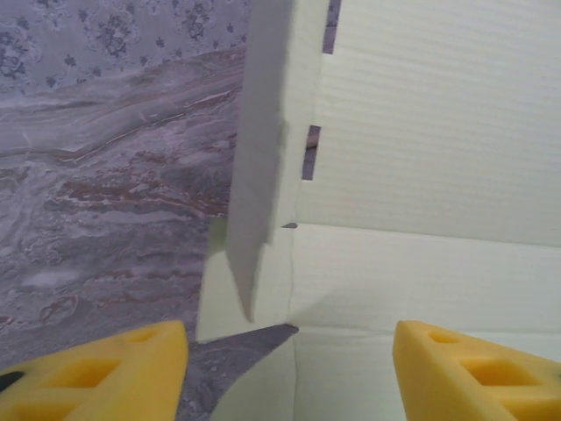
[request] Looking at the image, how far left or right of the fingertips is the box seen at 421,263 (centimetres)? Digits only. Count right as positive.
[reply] 5.7
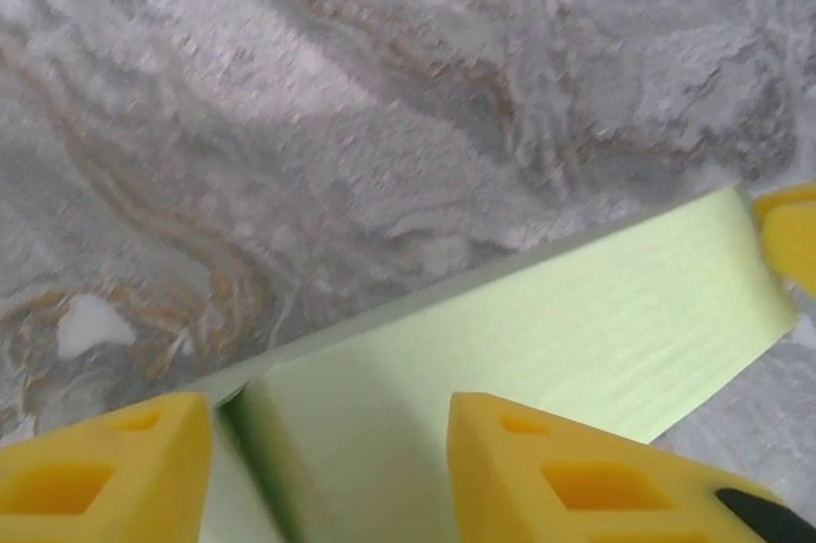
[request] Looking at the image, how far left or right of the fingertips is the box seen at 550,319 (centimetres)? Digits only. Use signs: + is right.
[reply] 4.4
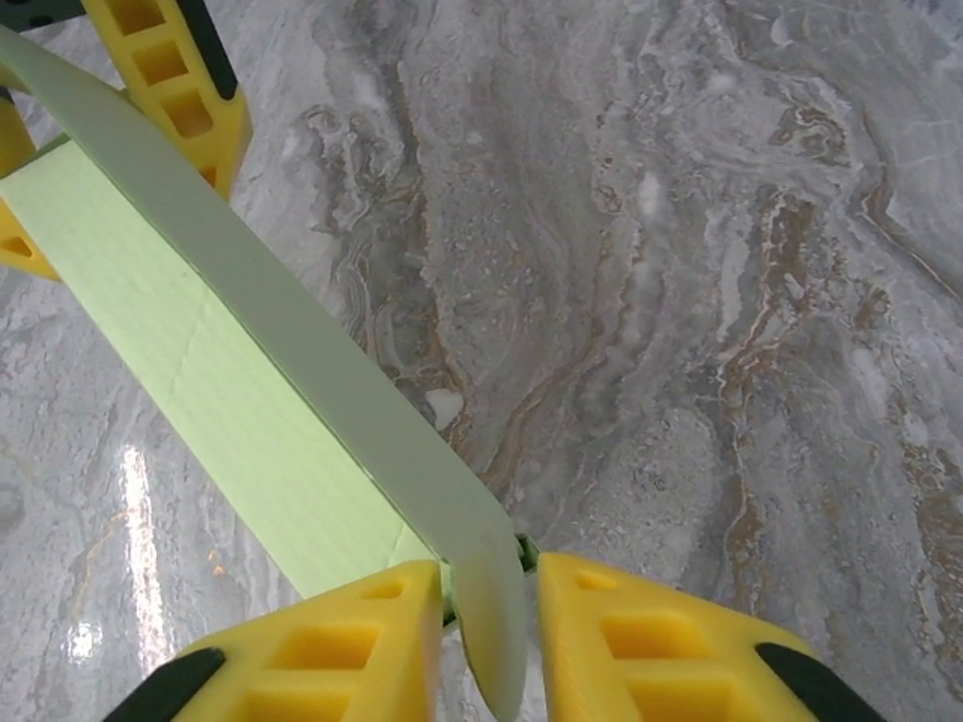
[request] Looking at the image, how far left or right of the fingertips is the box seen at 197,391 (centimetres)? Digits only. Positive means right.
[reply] -5.8
